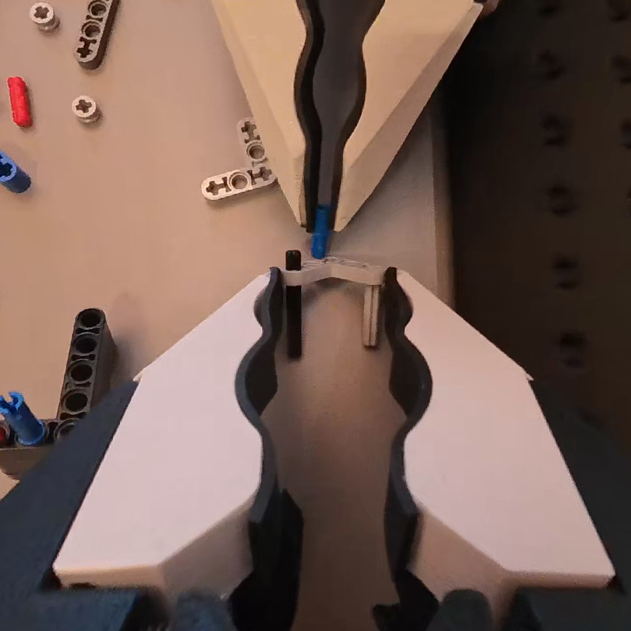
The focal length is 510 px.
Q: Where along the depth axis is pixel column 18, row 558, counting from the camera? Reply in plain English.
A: Maybe 65 mm.
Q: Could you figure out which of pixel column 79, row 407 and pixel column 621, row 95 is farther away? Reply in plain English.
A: Pixel column 621, row 95 is deeper.
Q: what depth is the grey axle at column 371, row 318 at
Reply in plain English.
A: The depth is 150 mm.
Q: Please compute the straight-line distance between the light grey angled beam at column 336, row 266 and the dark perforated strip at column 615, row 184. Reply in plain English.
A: 84 mm or so.
